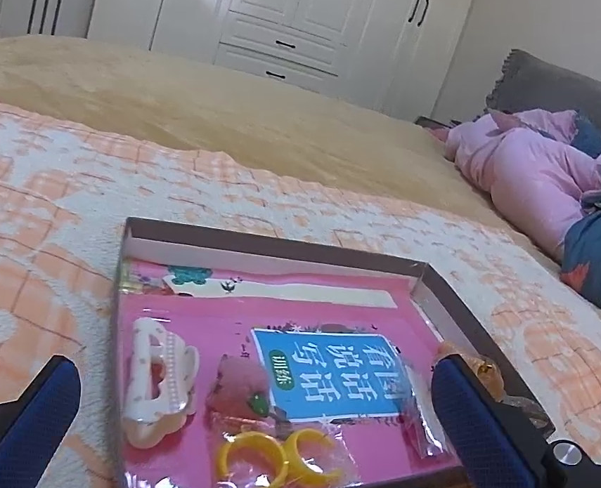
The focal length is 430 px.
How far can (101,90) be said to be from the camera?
750mm

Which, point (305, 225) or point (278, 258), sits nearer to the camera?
point (278, 258)

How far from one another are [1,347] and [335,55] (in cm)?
272.9

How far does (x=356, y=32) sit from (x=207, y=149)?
7.622 feet

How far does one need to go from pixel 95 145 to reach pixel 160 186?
13.0 cm

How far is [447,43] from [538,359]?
2.851 meters

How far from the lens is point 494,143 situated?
104.2cm

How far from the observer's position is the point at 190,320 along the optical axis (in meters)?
0.296

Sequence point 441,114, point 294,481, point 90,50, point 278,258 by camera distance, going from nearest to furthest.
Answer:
point 294,481, point 278,258, point 90,50, point 441,114

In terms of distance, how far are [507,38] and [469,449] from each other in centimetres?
284.4

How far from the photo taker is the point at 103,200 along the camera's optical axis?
1.275 ft

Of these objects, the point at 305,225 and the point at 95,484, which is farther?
the point at 305,225

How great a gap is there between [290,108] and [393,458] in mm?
1080

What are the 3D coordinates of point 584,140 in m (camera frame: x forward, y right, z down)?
(1.375, 1.106, -0.391)

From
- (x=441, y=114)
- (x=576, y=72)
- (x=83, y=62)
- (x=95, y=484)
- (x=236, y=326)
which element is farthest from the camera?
(x=441, y=114)

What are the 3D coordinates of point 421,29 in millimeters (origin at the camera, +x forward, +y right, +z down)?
(2603, 849, -1436)

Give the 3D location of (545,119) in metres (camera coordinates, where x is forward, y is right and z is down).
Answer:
(1.509, 1.005, -0.495)

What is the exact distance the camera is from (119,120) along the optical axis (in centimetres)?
61.2

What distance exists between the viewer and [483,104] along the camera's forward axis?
8.055 feet

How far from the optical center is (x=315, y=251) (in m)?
0.391

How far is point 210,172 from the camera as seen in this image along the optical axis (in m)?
0.533

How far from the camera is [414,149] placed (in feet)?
4.300

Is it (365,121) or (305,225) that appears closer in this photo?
(305,225)
